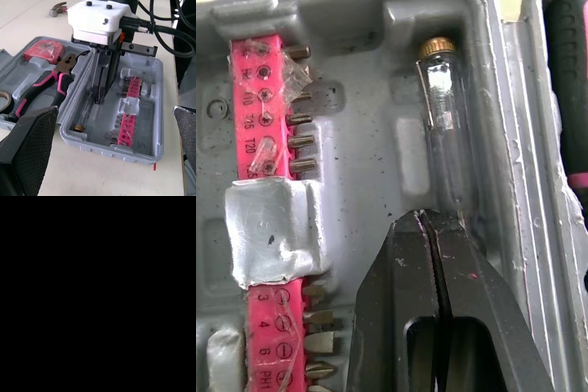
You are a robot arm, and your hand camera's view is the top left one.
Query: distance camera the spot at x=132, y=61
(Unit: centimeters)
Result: 31.0cm.
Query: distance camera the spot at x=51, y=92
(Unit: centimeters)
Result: 25.0cm.
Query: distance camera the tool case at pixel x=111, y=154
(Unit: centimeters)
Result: 18.7cm.
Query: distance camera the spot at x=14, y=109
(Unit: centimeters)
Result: 21.8cm.
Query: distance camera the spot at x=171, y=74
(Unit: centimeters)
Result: 31.5cm.
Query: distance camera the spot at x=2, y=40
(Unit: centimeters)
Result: 35.4cm.
